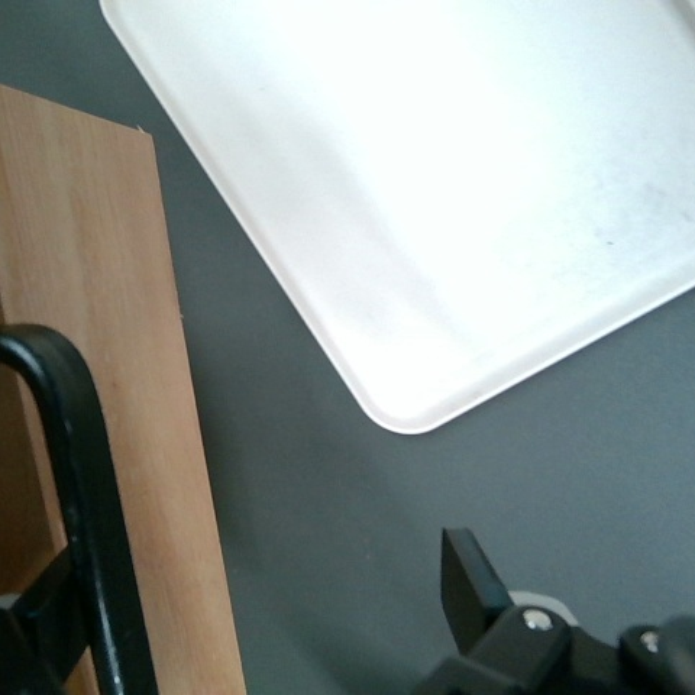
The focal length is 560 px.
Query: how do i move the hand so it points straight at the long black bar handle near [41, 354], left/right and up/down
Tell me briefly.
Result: 4.6 centimeters left and 5.6 centimeters up.
